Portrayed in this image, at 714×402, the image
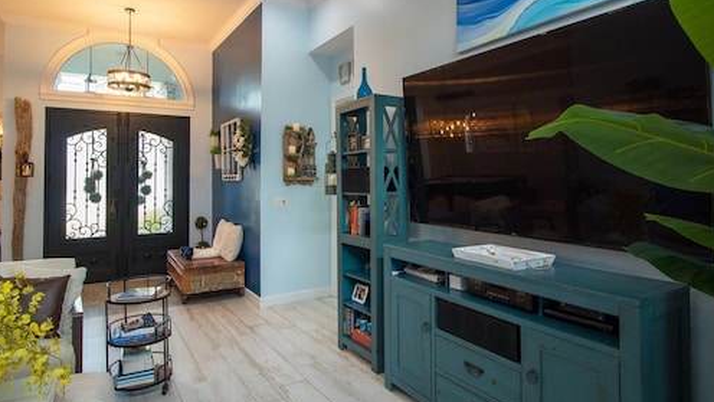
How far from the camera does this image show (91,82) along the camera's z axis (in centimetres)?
579

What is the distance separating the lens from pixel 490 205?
238cm

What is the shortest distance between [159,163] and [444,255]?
5.07 m

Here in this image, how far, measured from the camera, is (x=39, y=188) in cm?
547

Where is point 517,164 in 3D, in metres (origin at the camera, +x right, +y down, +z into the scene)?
(0.82, -0.18, 2.19)

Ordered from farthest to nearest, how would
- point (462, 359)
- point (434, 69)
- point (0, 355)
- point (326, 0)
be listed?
point (326, 0) > point (434, 69) > point (462, 359) > point (0, 355)

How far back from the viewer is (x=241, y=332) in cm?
387

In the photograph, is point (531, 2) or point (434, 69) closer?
point (531, 2)

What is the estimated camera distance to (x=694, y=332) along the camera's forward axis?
1759 mm

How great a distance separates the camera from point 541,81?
6.72 ft

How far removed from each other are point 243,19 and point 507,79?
3876mm

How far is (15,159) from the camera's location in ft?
17.5

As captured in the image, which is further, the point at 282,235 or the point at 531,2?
the point at 282,235

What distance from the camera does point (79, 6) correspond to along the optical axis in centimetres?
491

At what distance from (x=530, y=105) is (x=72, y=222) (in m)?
5.83

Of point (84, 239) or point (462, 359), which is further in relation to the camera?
point (84, 239)

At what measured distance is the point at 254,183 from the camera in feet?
15.7

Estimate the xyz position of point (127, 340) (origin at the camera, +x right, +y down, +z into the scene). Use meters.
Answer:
(-1.40, 0.85, 2.70)

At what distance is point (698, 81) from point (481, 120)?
1019 mm

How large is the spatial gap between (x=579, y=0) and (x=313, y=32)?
10.5 ft

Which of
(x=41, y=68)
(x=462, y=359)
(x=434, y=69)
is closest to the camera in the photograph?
(x=462, y=359)

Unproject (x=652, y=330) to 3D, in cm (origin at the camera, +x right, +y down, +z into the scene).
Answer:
(103, 45, 151)

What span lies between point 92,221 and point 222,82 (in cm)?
251
